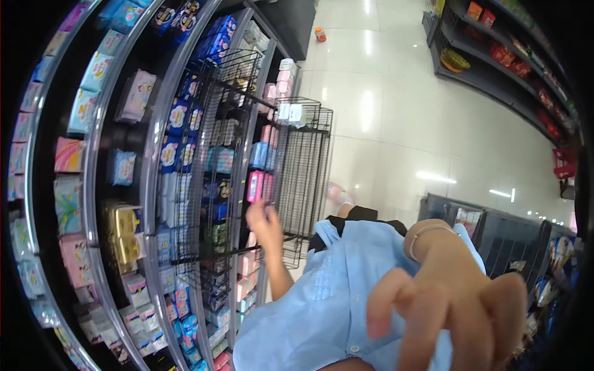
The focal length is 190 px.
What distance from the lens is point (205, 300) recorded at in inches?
37.52

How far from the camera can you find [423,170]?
1.156m

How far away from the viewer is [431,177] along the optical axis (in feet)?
3.796

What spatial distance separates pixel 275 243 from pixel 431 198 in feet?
3.622

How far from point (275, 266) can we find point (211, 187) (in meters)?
0.634

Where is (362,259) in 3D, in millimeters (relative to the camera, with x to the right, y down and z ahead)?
(105, 110, 291)

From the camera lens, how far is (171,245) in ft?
2.068

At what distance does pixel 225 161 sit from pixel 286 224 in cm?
57.4

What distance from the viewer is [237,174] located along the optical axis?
101.0cm

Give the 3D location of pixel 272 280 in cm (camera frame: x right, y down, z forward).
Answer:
(-6.4, 20.9, 41.7)

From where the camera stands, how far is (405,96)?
104.6 cm

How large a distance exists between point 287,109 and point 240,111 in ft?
0.832

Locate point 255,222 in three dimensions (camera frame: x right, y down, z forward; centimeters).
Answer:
(-10.5, 7.2, 44.3)

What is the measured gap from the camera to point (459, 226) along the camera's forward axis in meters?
0.235

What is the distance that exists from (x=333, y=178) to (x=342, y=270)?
1103 mm

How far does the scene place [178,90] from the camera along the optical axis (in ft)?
2.073

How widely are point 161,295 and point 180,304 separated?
223 millimetres

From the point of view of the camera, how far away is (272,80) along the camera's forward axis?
1.182 m
